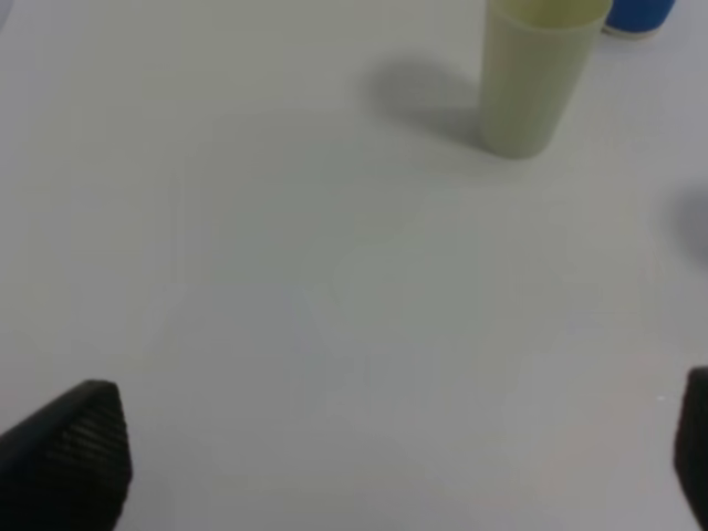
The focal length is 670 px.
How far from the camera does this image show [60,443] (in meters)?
0.11

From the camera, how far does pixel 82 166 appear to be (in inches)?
17.68

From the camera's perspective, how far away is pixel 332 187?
440mm

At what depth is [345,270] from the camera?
40.0cm

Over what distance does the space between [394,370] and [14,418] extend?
19.2cm

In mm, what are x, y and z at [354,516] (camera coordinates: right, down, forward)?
(-3, 113, 311)

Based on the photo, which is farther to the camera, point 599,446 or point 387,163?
point 387,163

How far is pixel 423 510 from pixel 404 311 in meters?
0.11

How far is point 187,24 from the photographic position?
0.54 metres

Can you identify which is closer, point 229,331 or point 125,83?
point 229,331

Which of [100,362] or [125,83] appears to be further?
[125,83]

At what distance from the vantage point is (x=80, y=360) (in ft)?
1.18

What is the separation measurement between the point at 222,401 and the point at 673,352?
0.797ft

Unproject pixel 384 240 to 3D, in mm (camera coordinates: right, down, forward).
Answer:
(15, -18, 414)

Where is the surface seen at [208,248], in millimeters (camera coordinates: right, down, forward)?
(-92, -13, 408)

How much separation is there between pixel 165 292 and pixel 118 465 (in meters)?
0.27

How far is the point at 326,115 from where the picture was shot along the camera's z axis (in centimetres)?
48.1

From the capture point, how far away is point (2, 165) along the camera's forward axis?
44.9 centimetres

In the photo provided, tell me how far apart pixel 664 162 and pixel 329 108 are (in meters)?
0.23

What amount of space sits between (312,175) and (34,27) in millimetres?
279

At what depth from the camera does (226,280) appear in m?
0.39
